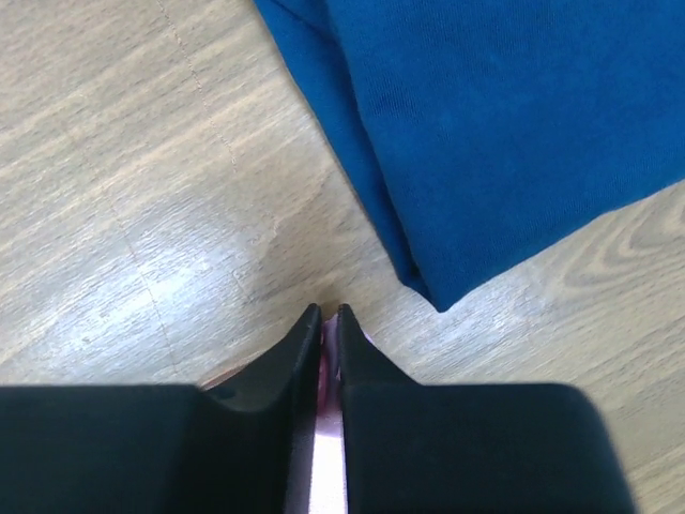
which one closer to camera, the surface at x=303, y=336 or the surface at x=301, y=222?
(A) the surface at x=303, y=336
(B) the surface at x=301, y=222
A
which one closer to camera, the surface at x=232, y=40 or the surface at x=608, y=301?
(A) the surface at x=608, y=301
(B) the surface at x=232, y=40
B
which one closer to camera, the surface at x=590, y=256 or the surface at x=93, y=48?
(A) the surface at x=590, y=256
(B) the surface at x=93, y=48
B
What is the depth value of the surface at x=192, y=275?
(A) 5.8 inches
(B) 12.2 inches
A
In three-dimensional space, how far apart are the surface at x=303, y=336 and the surface at x=192, y=275?
(A) 3.9 inches
(B) 6.6 inches
(C) 2.3 inches
(D) 11.3 inches
C
What is the distance between the surface at x=301, y=222 and the surface at x=93, y=48, measured point to point?
(A) 3.5 inches
(B) 10.1 inches
(C) 5.9 inches
(D) 17.1 inches
A
